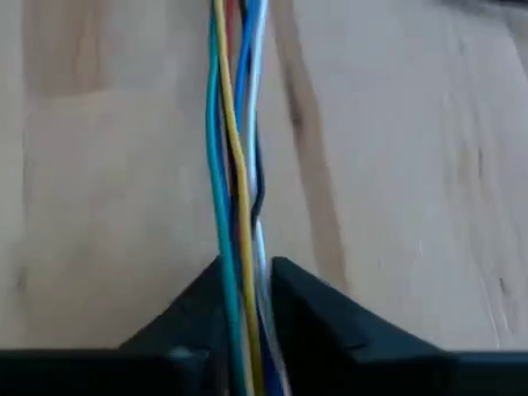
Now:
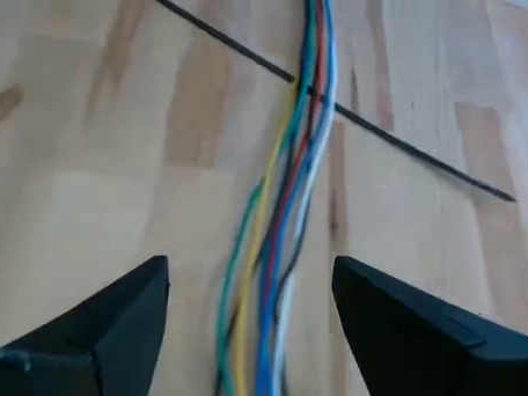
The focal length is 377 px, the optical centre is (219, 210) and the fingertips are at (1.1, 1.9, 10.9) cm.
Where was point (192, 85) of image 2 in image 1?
out of view
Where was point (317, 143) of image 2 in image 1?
[255, 10]
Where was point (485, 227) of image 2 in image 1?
out of view
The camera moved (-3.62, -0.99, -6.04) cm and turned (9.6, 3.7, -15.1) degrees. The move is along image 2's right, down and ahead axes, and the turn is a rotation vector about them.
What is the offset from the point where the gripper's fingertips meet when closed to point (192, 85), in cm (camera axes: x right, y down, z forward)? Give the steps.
In image 1: out of view, so can't triangulate
Depth: about 21.7 cm
Right of the camera = (x - centre x) * depth / focal length = (192 - 219) * 21.7 / 377 = -1.6 cm
Down from the camera = (y - centre y) * depth / focal length = (85 - 210) * 21.7 / 377 = -7.2 cm
Offset = (right, down, depth) - fingertips = (-1.6, -7.2, 21.7) - (1.1, 1.9, 10.9) = (-2.7, -9.1, 10.8) cm
Would closing now pinch that exact spot? no
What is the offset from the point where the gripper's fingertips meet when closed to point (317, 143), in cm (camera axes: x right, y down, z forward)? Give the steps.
In image 1: (255, 10)
Lens distortion: small
Corrected for the turn = (255, 10) rotated by (-9.6, -3.7, 15.1) degrees = (268, 97)
Shift in x = 268 - 317 = -49 px
Pixels from centre = 268 - 219 = 49 px
Depth = (focal length * move right - pixels from centre * move ahead) / shift = (377 * (-3.62) - 49 * (-6.04)) / (-49) = (-1364.74 - (-295.96)) / (-49) = -1068.78 / (-49) = 21.8 cm
Right of the camera = (x - centre x) * depth / focal length = (317 - 219) * 21.8 / 377 = 5.7 cm
Down from the camera = (y - centre y) * depth / focal length = (143 - 210) * 21.8 / 377 = -3.9 cm
Offset = (right, down, depth) - fingertips = (5.7, -3.9, 21.8) - (1.1, 1.9, 10.9) = (4.6, -5.8, 10.9) cm
Would closing now pinch that exact spot? no
